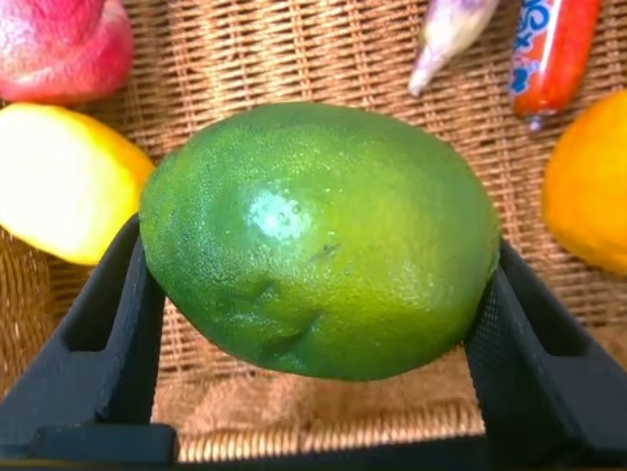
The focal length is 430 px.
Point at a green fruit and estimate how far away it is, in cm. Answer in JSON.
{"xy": [320, 220], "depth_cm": 7.8}
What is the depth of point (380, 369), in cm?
8.9
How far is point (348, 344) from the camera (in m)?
0.083
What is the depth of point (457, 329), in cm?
8.9
